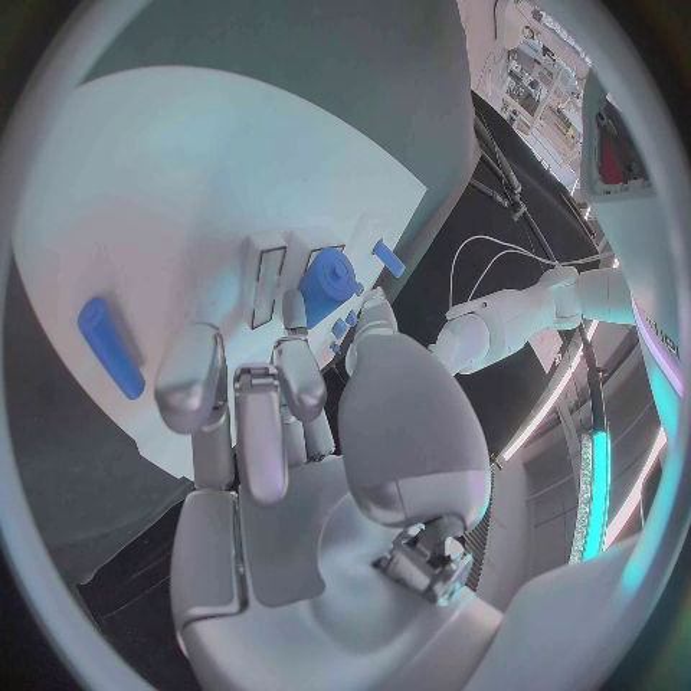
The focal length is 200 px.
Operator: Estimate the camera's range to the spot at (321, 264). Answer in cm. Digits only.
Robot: 11.3
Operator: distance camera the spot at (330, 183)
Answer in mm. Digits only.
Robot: 110
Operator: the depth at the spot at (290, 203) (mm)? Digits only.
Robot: 99
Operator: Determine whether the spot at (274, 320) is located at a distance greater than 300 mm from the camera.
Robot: Nope.
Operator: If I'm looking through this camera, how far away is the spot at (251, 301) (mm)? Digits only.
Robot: 114
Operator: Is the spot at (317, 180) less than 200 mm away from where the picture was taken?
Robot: Yep.
